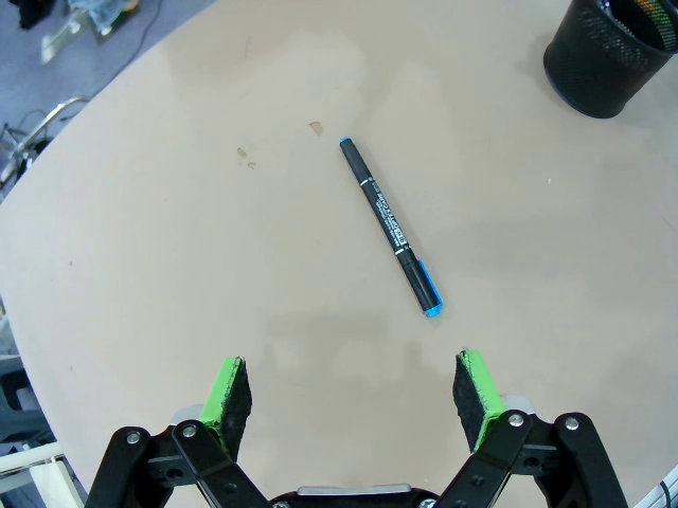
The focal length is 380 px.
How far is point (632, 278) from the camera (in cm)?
22.0
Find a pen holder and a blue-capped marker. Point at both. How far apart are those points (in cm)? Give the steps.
Pen holder: at (610, 44), depth ~ 16.2 cm
Blue-capped marker: at (413, 267), depth ~ 23.7 cm
Offset in the image plane ~ 17.7 cm
Depth offset = 23.7 - 16.2 = 7.5 cm
Distance = sqrt(offset in the image plane**2 + depth offset**2) = sqrt(17.7**2 + 7.5**2) = 19.2 cm
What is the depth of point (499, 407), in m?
0.104
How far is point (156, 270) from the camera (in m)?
0.273
